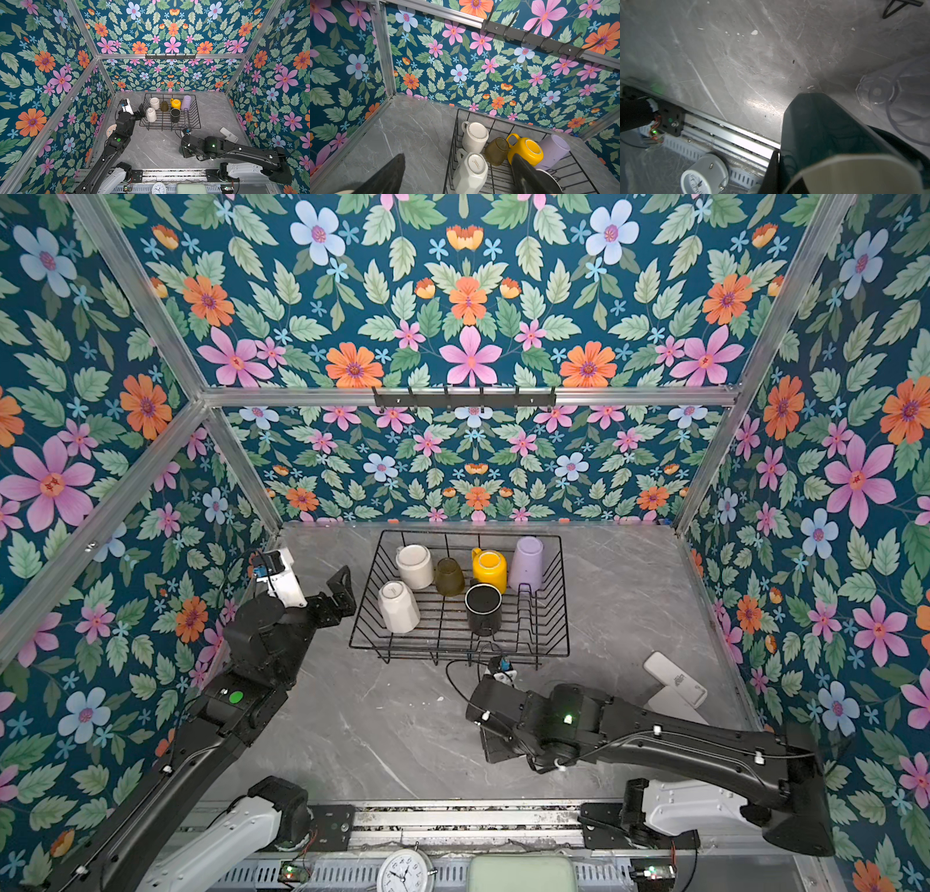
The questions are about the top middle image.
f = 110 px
Q1. I wonder if point column 551, row 22 is further away from the camera than the white mug at column 470, row 173.
A1. yes

Q2. Is point column 368, row 152 out past 0.2 metres from the camera?
A2. yes

Q3. Which of point column 497, row 179 and point column 529, row 81 is at the greater distance from the camera?
A3. point column 529, row 81

Q4. What's the depth of point column 344, row 156 in this frame?
A4. 0.345 metres

